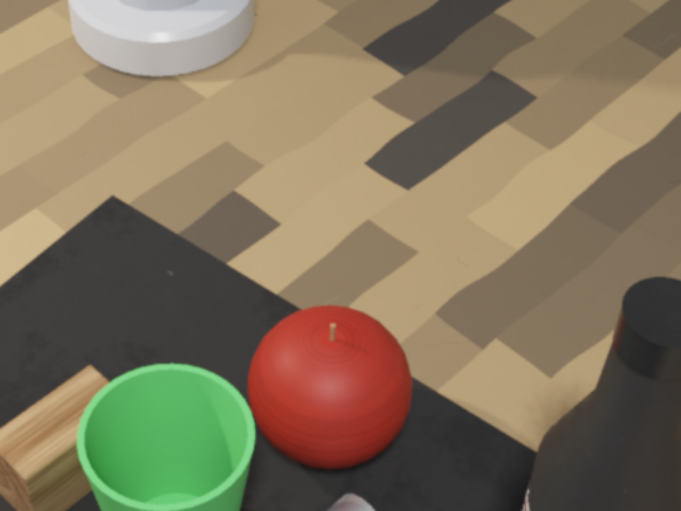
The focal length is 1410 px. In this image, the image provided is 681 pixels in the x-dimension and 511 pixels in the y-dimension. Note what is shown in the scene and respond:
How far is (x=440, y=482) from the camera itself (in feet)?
2.270

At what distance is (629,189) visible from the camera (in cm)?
83.3

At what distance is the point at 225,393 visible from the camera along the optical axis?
62.0cm

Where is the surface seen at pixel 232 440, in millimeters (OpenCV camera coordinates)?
(-48, 83, 631)

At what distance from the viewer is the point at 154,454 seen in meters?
0.656

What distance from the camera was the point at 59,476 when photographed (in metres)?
0.649

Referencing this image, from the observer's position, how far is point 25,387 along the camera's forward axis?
720 mm

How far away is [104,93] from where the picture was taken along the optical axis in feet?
2.869

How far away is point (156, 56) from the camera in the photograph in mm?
870

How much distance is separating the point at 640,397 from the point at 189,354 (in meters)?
0.316

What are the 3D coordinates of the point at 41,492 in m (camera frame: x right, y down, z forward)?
(-0.137, 0.109, 0.645)

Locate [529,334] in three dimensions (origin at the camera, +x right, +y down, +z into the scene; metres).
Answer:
(0.100, 0.042, 0.757)

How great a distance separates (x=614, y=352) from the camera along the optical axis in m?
0.479
